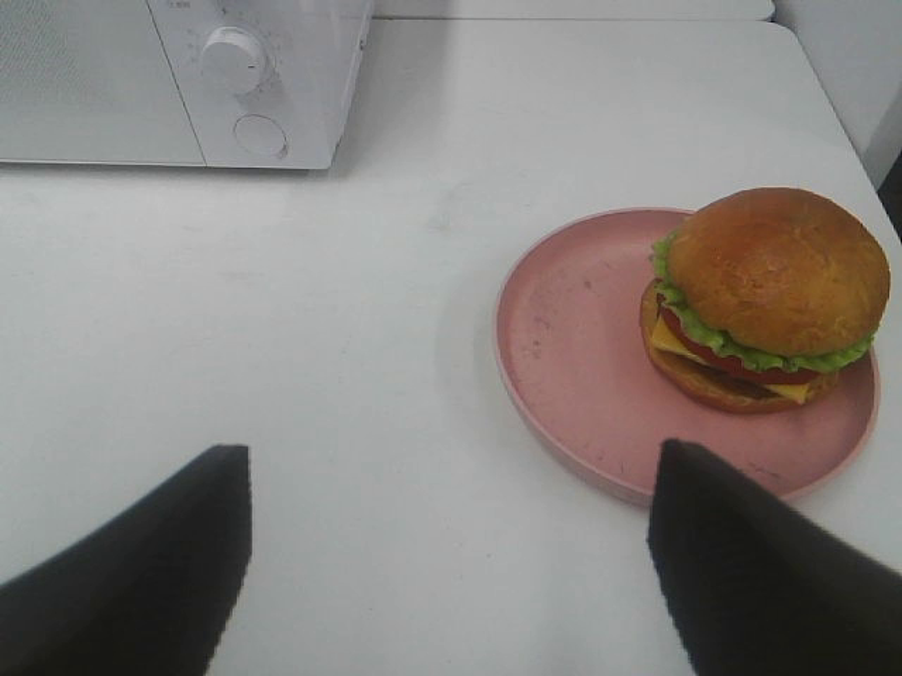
(1) Which way should the camera pan to push the round door button at (258, 134) further from the centre of the view, left or right?
Solution: right
(2) Counting sideways only, which of the round door button at (258, 134) or the burger sits farther from the left side of the frame?
Solution: the burger
(3) In top-left-origin pixel coordinates, would checking whether the y of the round door button at (258, 134) is below the y of the burger numerically return true?
Solution: yes
(4) A caption banner slides in from one edge of the photo. From which edge, top or bottom, must it come to cover the burger before the round door button at (258, 134)?
Solution: bottom
(5) In a left-right flipped copy of this image, is the burger to the right or left of the gripper?
Solution: left
(6) Consider two claims. First: the round door button at (258, 134) is farther from the lens than the burger. Second: the burger is farther from the lens than the round door button at (258, 134). Which one is correct, the second claim or the first claim?
Solution: the first claim
